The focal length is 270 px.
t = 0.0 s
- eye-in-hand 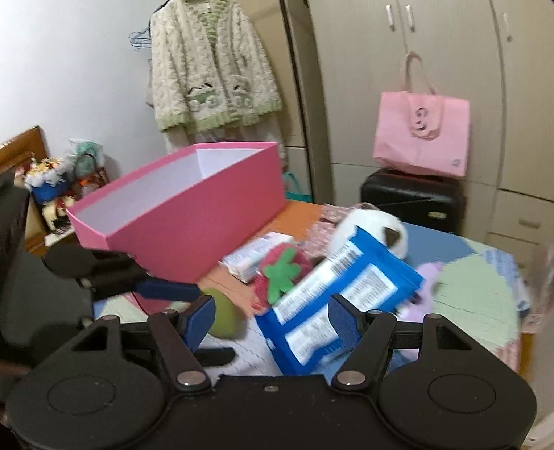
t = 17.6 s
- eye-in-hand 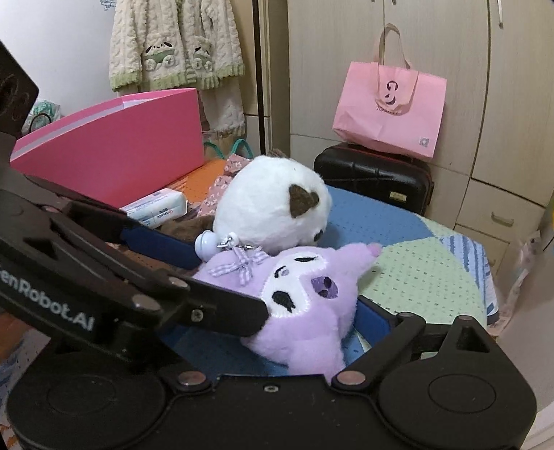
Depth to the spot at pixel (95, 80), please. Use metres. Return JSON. {"result_m": 1.086}
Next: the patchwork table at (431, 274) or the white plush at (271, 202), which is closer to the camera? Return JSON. {"result": "white plush"}
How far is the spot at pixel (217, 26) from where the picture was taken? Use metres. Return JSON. {"result_m": 0.868}
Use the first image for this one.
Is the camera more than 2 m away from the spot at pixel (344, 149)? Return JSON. {"result": false}
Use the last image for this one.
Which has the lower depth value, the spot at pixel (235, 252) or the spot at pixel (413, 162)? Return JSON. {"result": "spot at pixel (235, 252)"}
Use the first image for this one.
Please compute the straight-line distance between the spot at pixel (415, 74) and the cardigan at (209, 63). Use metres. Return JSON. {"result_m": 0.769}
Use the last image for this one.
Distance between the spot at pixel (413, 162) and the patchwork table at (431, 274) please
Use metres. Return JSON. {"result_m": 0.644}
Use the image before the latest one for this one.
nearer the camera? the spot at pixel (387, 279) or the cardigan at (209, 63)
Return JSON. {"result": "spot at pixel (387, 279)"}
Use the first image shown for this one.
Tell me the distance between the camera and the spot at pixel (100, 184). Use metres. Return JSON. {"result_m": 1.107}
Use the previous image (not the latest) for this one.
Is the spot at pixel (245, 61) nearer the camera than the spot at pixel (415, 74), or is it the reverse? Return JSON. {"result": "spot at pixel (415, 74)"}
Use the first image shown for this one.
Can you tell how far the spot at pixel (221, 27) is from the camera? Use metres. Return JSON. {"result_m": 0.909}
